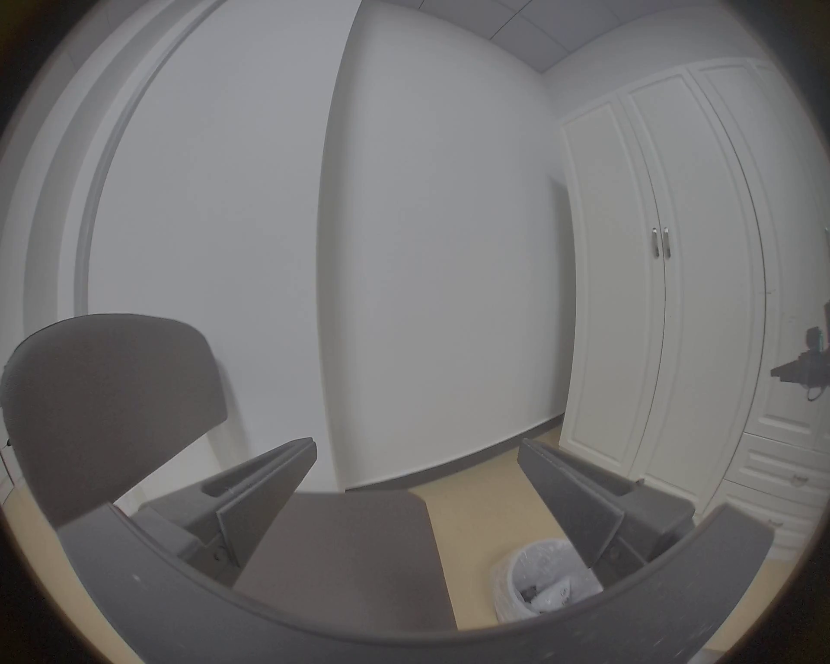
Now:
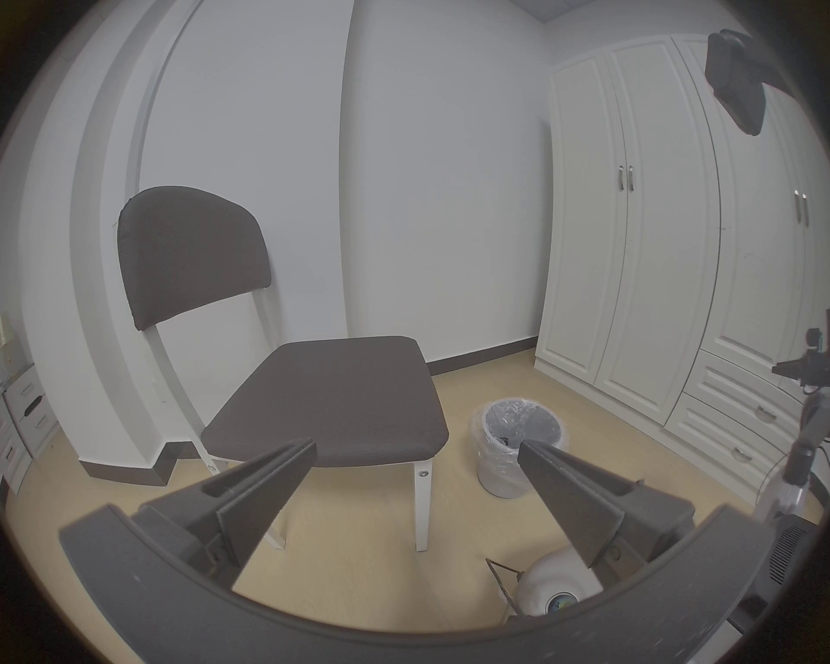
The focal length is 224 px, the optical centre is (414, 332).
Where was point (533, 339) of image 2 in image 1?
[554, 422]
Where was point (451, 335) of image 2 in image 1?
[463, 433]
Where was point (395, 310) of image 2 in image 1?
[396, 413]
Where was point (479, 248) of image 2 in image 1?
[494, 332]
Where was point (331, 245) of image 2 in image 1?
[305, 364]
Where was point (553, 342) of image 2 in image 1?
[581, 433]
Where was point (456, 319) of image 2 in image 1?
[468, 415]
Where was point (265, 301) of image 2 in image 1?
[222, 434]
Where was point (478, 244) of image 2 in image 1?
[493, 328]
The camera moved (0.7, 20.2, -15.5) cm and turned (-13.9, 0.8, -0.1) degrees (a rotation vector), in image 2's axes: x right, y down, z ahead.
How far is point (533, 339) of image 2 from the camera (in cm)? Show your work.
Same point in image 1: (554, 422)
Lens distortion: too large to triangulate
Estimated depth ≈ 151.3 cm
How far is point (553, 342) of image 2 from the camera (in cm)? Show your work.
Same point in image 1: (581, 433)
Lens distortion: too large to triangulate
Estimated depth ≈ 112.3 cm
